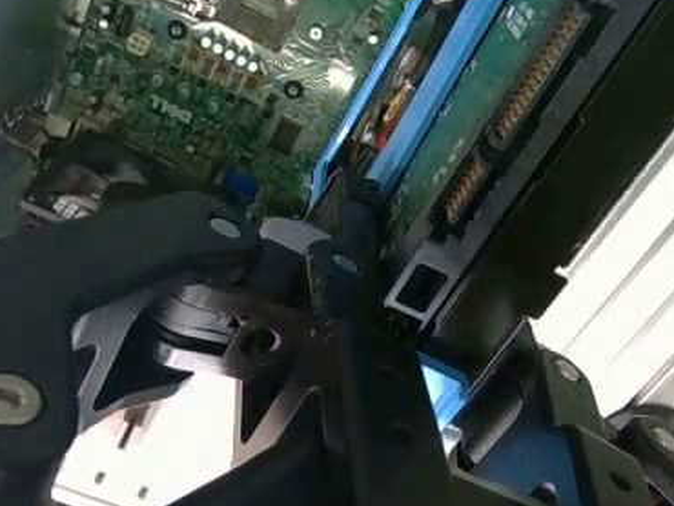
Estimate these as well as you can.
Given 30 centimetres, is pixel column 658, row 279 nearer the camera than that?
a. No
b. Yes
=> a. No
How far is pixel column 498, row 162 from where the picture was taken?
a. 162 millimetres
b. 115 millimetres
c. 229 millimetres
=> b. 115 millimetres
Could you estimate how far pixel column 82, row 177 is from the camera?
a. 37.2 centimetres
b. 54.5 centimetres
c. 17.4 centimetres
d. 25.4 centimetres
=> a. 37.2 centimetres
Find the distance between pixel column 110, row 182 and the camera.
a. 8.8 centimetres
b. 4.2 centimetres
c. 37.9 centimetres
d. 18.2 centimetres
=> c. 37.9 centimetres
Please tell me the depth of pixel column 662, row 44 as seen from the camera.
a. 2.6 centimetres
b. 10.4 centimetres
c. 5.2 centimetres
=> b. 10.4 centimetres
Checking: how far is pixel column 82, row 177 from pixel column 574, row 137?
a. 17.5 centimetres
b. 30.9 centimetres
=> b. 30.9 centimetres
